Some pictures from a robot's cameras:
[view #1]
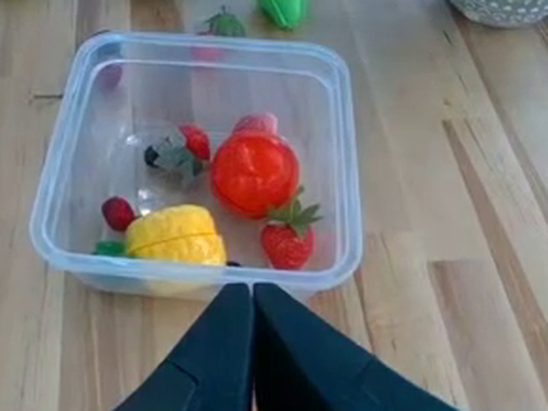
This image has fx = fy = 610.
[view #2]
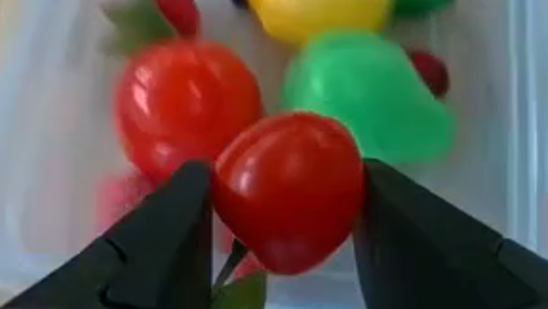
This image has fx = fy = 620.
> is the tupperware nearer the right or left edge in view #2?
right
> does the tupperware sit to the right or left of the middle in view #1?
left
